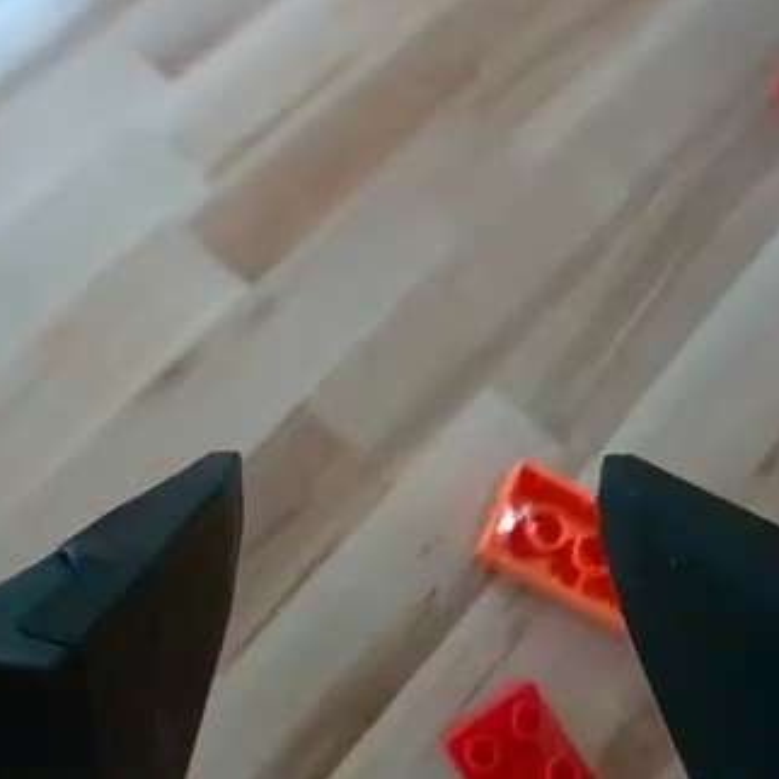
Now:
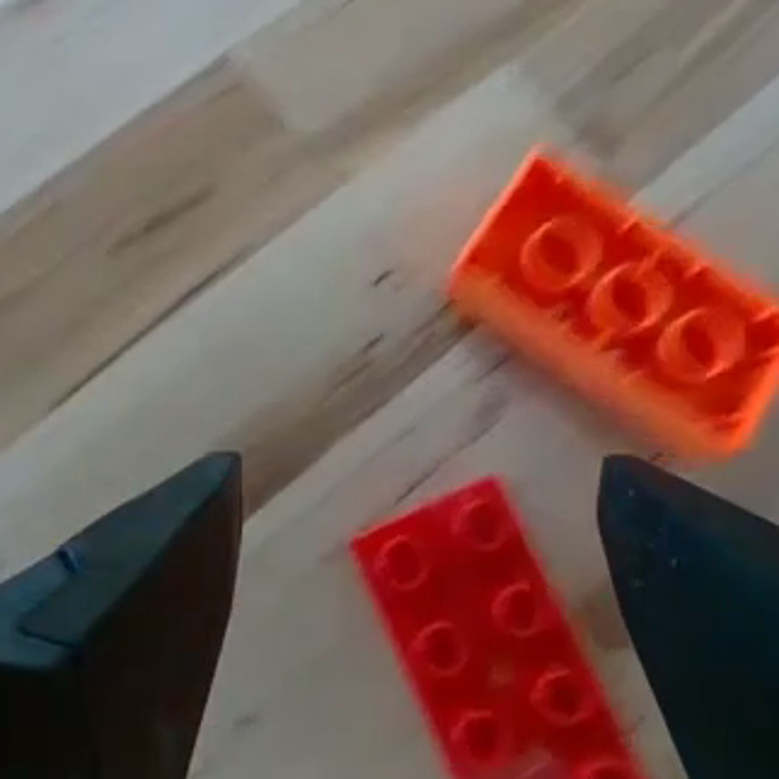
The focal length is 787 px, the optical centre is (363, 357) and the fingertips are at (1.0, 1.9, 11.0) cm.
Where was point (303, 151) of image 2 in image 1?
[361, 466]
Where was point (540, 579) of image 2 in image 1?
[573, 749]
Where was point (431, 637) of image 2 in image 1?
out of view
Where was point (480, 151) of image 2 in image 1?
[481, 449]
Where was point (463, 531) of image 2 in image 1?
[518, 724]
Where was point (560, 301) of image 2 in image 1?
[550, 556]
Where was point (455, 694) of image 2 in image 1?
out of view
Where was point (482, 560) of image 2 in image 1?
[532, 745]
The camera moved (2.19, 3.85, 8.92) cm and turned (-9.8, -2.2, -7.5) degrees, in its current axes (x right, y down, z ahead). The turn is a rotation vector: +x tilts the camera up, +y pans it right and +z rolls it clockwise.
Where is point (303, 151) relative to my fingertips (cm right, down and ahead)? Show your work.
Same point in image 1: (361, 466)
Lens distortion: small
Without the rotation = (361, 466) rotated by (9.8, 2.2, 7.5) degrees = (386, 332)
Disparity in y = 332 - 151 = 181 px
Pixels from centre = 332 - 357 = -25 px
Depth = (focal length × move down - pixels from centre × move ahead) / disparity = (787 × 3.85 - (-25) × 8.92) / 181 = (3029.95 - (-223)) / 181 = 3252.95 / 181 = 18.0 cm
Right of the camera = (x - centre x) × depth / focal length = (303 - 363) × 18.0 / 787 = -1.4 cm
Down from the camera = (y - centre y) × depth / focal length = (151 - 357) × 18.0 / 787 = -4.7 cm
From the fingertips = (right, down, depth) - fingertips = (-1.4, -4.7, 18.0) - (1.0, 1.9, 11.0) = (-2.4, -6.6, 7.0) cm
Would closing now pinch that exact spot? no
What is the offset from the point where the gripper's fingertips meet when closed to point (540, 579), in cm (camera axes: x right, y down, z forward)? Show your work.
Same point in image 1: (573, 749)
Lens distortion: too large to triangulate
Depth ≈ 14.1 cm
Right of the camera = (x - centre x) × depth / focal length = (540 - 363) × 14.1 / 787 = 3.2 cm
Down from the camera = (y - centre y) × depth / focal length = (579 - 357) × 14.1 / 787 = 4.0 cm
From the fingertips = (right, down, depth) - fingertips = (3.2, 4.0, 14.1) - (1.0, 1.9, 11.0) = (2.2, 2.1, 3.1) cm
Would closing now pinch that exact spot? no
